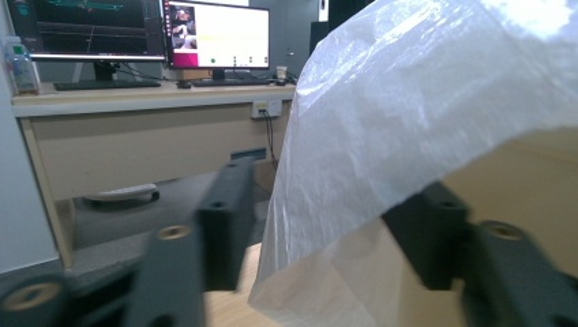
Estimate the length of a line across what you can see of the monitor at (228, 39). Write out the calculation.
Actual span ~ 56.7 cm
Edge pixels: (166, 39), (267, 39)
Apparent span = 267 - 166 = 101 px
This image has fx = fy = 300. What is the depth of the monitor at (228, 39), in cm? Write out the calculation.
Distance from the camera = focal length * actual span / apparent span = 300 * 56.7 / 101 = 168.4 cm
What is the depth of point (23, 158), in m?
1.055
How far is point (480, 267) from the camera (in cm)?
6.4
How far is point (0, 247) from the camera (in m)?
1.096
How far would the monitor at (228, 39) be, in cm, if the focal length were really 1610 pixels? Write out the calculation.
Distance from the camera = focal length * actual span / apparent span = 1610 * 56.7 / 101 = 903.8 cm
